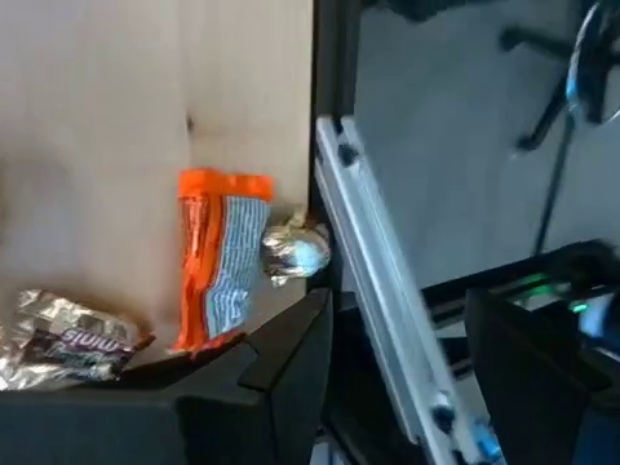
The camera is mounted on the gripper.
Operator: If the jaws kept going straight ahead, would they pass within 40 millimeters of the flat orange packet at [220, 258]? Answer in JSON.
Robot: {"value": false}
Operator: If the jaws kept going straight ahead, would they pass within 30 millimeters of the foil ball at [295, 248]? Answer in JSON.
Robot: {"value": false}
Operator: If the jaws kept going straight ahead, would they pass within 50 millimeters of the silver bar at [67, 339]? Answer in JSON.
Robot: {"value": false}
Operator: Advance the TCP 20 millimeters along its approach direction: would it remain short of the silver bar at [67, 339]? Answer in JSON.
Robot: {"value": true}
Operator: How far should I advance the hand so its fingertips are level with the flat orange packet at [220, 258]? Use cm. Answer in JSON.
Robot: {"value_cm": 6}
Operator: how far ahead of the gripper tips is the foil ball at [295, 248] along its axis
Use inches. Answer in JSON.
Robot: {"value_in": 3}
